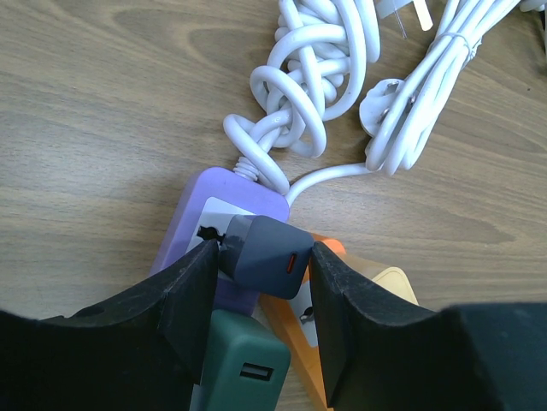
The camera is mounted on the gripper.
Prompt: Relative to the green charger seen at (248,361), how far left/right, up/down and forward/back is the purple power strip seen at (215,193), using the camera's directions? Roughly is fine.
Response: 18 mm left, then 58 mm up, then 40 mm forward

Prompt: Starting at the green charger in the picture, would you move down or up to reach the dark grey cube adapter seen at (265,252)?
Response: up

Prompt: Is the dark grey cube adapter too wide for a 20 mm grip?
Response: yes

